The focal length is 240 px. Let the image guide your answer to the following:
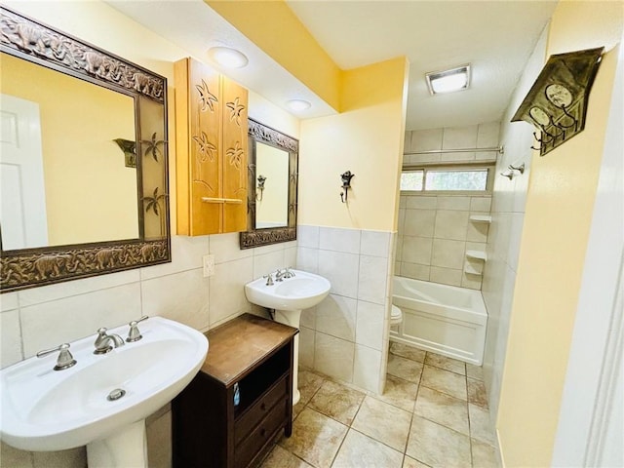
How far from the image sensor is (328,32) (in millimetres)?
1453

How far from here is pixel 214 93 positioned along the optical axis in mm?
1256

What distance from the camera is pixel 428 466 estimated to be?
1.38 metres

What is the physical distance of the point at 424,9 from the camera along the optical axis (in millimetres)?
1242

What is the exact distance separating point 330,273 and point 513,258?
123cm

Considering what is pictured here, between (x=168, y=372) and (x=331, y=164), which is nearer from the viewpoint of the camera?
(x=168, y=372)

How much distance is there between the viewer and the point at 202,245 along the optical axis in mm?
1399

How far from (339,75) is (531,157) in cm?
135

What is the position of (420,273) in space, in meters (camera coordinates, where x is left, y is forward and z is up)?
(-1.44, 3.23, -0.52)

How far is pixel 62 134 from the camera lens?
887mm

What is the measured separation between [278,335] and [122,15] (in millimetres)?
1674

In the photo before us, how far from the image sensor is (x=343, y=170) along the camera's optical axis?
1911 millimetres

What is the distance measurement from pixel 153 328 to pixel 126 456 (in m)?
0.44

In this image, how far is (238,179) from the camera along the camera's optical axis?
4.73 feet

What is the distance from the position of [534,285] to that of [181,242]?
1.72 metres

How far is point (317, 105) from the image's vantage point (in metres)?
1.79

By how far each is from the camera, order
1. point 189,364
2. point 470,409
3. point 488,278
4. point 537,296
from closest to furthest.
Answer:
point 189,364, point 537,296, point 470,409, point 488,278

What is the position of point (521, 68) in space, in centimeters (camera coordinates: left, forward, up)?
(-143, 168, 113)

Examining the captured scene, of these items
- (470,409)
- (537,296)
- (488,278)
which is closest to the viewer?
(537,296)

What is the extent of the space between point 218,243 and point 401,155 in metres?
1.37

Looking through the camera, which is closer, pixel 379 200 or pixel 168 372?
pixel 168 372

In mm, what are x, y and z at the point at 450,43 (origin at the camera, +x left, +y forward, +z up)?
(-837, 1472, 1148)
